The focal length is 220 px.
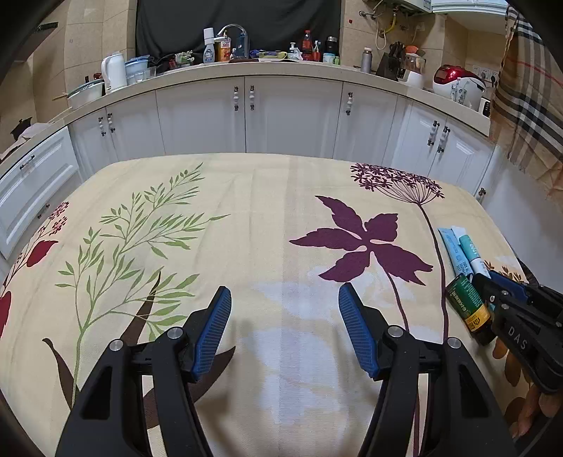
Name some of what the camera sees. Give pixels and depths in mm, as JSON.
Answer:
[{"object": "sachets", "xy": [459, 253], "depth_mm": 170}]

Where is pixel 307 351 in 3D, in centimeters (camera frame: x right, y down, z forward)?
(1.4, 7.3, 12.2)

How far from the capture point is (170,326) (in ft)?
0.411

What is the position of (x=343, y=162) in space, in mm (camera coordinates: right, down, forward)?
(91, -113, 313)

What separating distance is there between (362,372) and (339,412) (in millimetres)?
31

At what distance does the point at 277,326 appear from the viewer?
0.440 ft

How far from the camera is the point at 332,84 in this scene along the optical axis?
77.0 centimetres

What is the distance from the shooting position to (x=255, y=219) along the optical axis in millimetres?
209

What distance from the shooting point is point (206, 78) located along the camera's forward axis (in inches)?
27.48

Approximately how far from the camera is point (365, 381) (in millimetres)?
106

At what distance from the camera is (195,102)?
783mm

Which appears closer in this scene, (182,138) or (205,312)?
(205,312)

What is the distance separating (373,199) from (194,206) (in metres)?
0.210

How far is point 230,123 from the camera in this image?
88.2 centimetres

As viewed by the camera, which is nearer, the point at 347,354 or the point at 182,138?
the point at 347,354

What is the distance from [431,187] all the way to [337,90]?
2.504 ft

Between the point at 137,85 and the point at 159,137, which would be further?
the point at 159,137

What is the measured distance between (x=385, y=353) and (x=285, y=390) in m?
0.072
